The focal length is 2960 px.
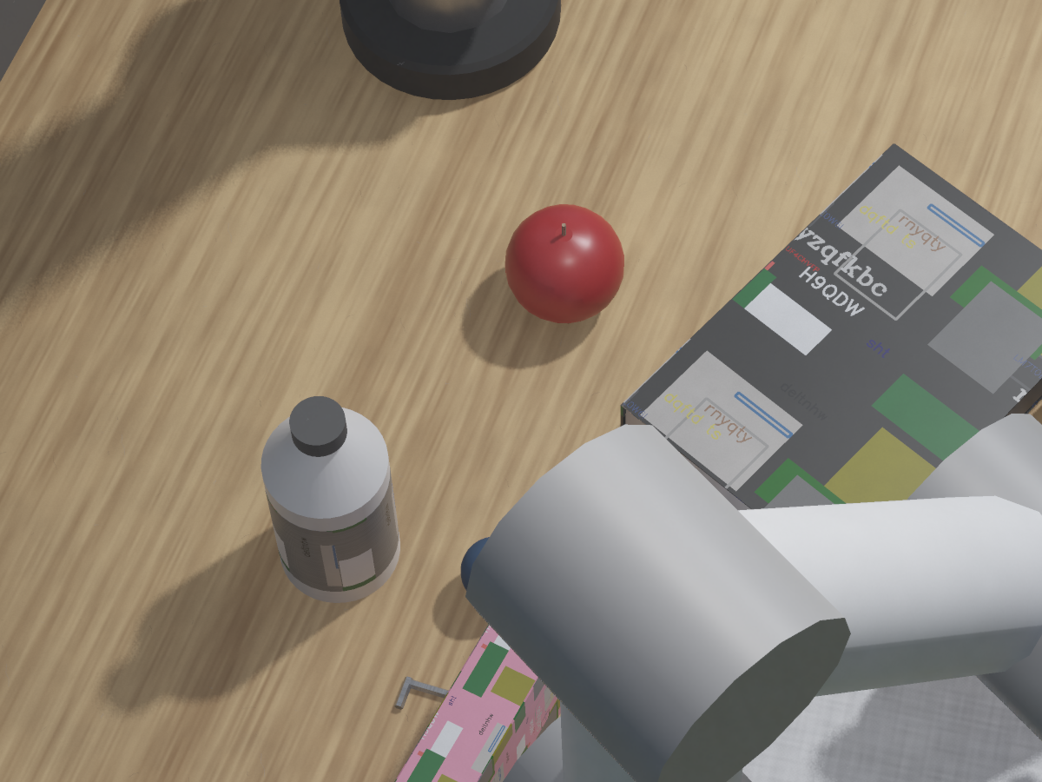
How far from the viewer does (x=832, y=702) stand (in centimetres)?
165.2

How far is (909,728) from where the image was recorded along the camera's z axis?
1644 millimetres

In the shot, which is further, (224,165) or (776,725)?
(224,165)

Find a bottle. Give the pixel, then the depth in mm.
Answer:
(331,501), 1594 mm

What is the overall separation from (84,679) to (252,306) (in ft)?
0.85

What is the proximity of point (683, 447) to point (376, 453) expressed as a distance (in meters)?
0.19

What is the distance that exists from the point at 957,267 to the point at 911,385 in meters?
0.09

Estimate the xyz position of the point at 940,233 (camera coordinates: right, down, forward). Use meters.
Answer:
(0.250, -0.094, 1.761)

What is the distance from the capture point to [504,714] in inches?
61.18

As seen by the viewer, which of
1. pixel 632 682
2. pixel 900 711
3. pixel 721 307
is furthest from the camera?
pixel 721 307

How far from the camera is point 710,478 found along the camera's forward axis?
169.3cm

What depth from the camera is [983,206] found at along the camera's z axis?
1811 millimetres

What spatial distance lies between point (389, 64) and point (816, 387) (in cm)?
34.7

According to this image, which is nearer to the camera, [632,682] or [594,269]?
[632,682]

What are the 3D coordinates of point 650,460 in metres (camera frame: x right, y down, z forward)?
(0.052, 0.027, 1.178)

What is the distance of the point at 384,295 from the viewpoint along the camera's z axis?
1.79 m

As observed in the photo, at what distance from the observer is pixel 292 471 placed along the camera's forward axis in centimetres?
159.2

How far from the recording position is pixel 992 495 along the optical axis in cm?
134.2
